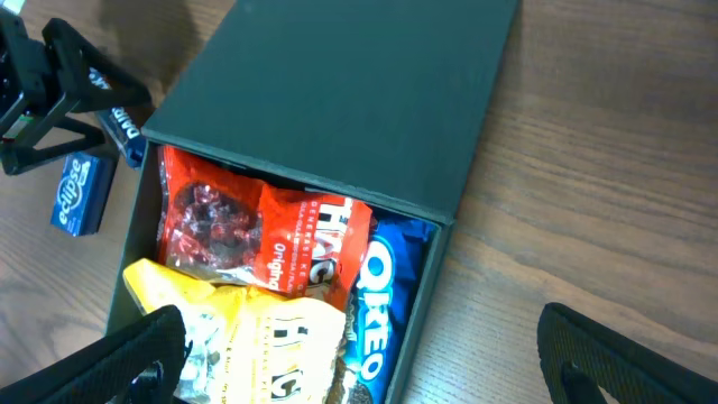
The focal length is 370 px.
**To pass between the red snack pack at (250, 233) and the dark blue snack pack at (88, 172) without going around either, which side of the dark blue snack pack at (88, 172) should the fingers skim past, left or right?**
right

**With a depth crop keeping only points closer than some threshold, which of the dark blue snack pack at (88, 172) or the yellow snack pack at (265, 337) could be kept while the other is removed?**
the yellow snack pack

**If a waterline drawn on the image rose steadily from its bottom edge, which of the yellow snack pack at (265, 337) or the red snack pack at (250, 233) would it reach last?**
the red snack pack

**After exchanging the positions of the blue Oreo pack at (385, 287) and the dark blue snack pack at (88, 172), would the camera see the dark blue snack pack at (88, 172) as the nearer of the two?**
yes

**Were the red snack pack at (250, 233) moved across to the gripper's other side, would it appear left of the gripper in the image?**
no

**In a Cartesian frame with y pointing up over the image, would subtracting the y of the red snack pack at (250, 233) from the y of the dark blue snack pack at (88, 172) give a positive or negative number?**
positive

